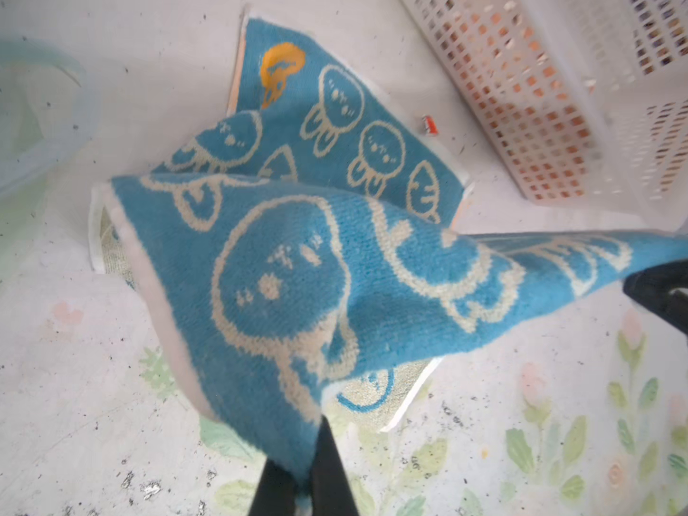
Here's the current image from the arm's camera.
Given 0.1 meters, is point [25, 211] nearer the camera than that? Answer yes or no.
No.
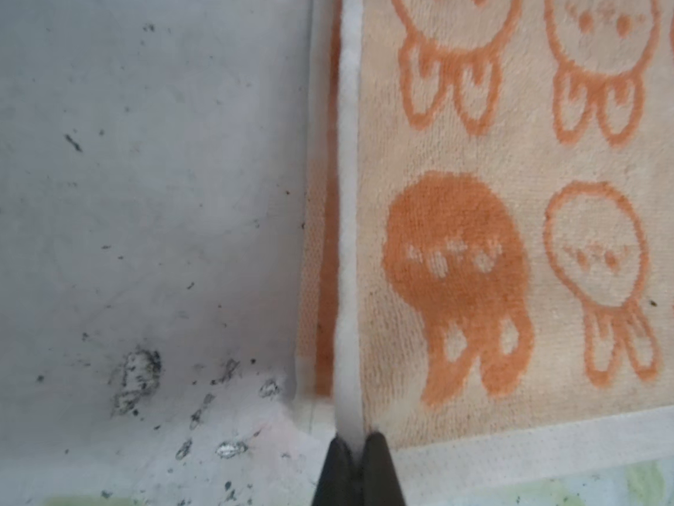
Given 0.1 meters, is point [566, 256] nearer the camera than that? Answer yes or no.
No.
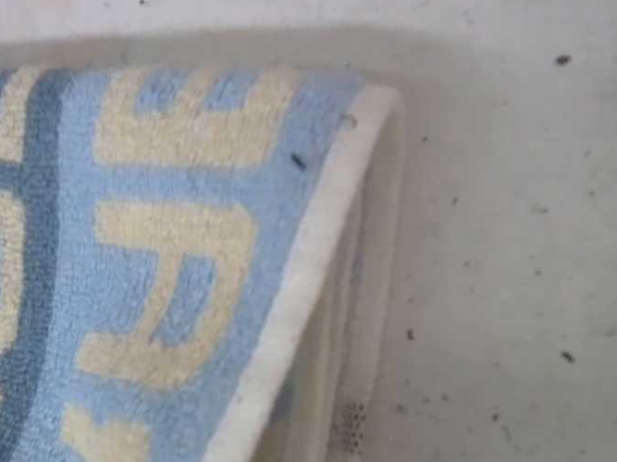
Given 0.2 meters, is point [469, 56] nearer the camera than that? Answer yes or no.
Yes.
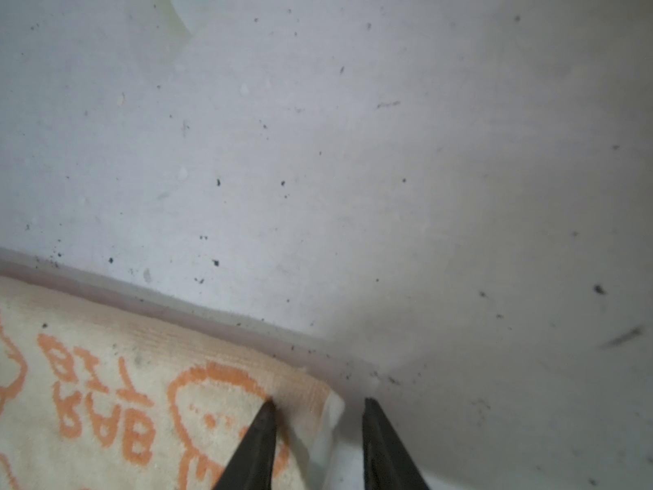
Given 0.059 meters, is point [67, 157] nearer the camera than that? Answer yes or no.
No.
